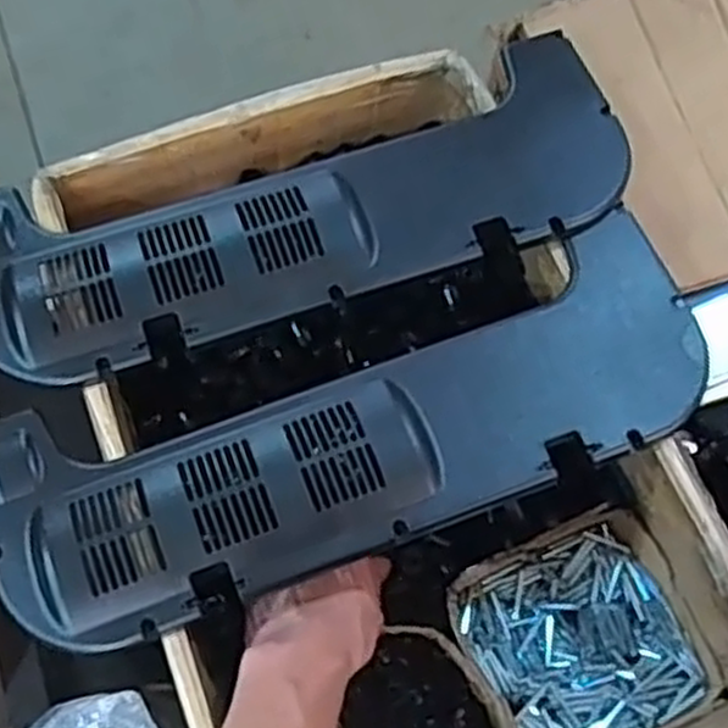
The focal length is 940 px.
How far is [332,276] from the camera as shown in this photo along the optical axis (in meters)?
0.633

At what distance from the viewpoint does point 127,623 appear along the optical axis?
551 mm

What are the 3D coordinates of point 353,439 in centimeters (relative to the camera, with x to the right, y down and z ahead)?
(-0.7, 4.7, 59.3)

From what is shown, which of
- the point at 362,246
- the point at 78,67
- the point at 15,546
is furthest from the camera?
the point at 78,67

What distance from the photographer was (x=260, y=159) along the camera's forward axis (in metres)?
0.765

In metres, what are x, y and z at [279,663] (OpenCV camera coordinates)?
(-0.049, 0.173, 0.543)

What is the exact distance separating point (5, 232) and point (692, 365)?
0.475m

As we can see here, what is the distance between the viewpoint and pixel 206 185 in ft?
2.473

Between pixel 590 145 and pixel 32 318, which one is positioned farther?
pixel 590 145

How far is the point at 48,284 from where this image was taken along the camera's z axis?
0.624m

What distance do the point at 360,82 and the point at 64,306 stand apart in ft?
0.925

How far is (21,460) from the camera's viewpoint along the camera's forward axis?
0.588 m

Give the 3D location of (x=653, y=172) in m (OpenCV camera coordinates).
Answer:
(0.230, -0.153, 0.766)

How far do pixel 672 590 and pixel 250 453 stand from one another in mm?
325

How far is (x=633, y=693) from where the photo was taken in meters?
0.668

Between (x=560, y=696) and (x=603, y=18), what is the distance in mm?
536

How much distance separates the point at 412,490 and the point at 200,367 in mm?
245

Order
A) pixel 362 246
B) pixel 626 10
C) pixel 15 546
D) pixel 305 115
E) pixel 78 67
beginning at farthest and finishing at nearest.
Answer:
pixel 78 67
pixel 626 10
pixel 305 115
pixel 362 246
pixel 15 546

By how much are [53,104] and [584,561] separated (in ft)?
4.340

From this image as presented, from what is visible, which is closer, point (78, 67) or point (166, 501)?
point (166, 501)

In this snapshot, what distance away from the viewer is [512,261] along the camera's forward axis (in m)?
0.744

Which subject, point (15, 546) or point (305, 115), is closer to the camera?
point (15, 546)

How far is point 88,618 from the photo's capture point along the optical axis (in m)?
0.550
